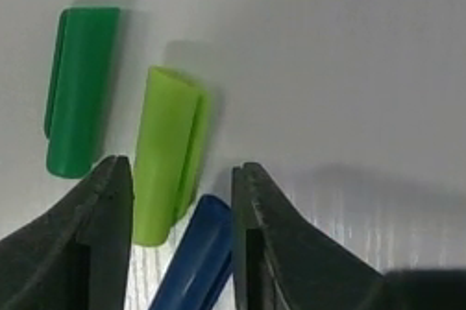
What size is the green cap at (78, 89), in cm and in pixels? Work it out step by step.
Physical span ≈ 4.0 cm
Edge pixels: (66, 176), (91, 8)
Apparent span = sqrt((91 - 66)^2 + (176 - 8)^2) = 170 px
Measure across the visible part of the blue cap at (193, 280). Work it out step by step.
Physical span ≈ 1.4 cm
Edge pixels: (169, 269), (221, 293)
Apparent span = sqrt((221 - 169)^2 + (293 - 269)^2) = 57 px
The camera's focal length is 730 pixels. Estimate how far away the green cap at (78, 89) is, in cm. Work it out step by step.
Distance = focal length * physical span / apparent span = 730 * 4.0 / 170 = 17.2 cm
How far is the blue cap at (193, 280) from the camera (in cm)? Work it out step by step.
Distance = focal length * physical span / apparent span = 730 * 1.4 / 57 = 17.9 cm
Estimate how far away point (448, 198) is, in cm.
16.2
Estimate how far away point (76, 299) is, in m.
0.090
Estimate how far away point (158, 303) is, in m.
0.175
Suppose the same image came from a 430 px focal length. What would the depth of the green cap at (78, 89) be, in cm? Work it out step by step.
Distance = focal length * physical span / apparent span = 430 * 4.0 / 170 = 10.1 cm
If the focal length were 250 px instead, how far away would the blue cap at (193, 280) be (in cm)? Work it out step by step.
Distance = focal length * physical span / apparent span = 250 * 1.4 / 57 = 6.1 cm
